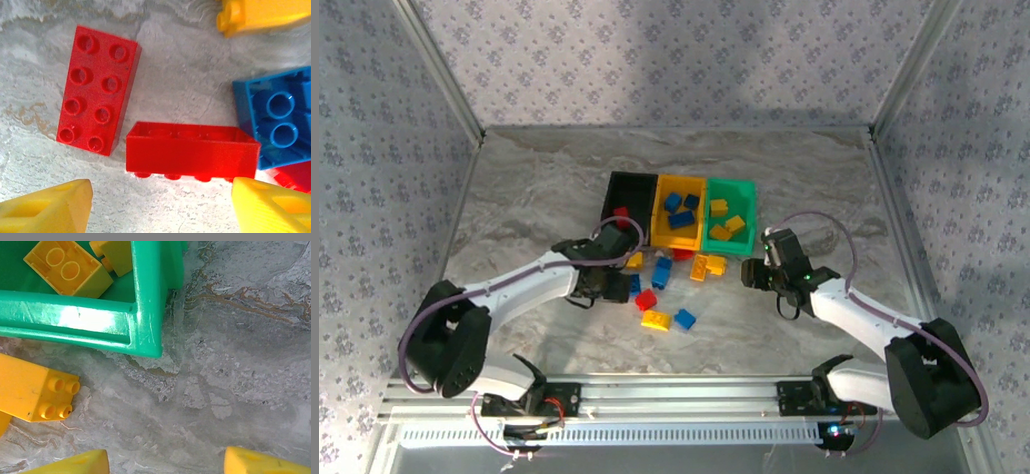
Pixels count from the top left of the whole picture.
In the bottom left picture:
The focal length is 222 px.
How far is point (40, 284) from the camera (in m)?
0.165
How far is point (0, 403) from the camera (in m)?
0.126
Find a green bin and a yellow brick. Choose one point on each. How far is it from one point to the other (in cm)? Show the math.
Green bin: at (146, 307), depth ≈ 9.7 cm
Yellow brick: at (30, 389), depth ≈ 12.4 cm
Difference in the image plane ≈ 7.7 cm
Depth difference = 12.4 − 9.7 = 2.7 cm
Distance = √(difference in the image plane² + depth difference²) = √(7.7² + 2.7²) = 8.2 cm
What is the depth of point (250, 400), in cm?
13.0
